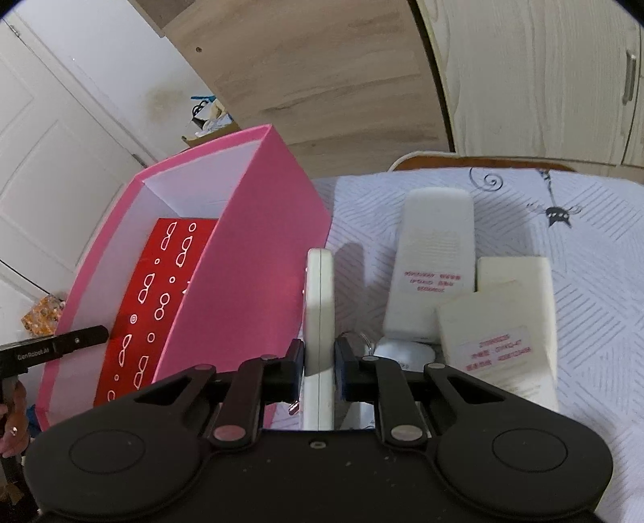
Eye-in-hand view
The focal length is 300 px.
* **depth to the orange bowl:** orange bowl not visible
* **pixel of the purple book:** no purple book visible
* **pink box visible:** yes
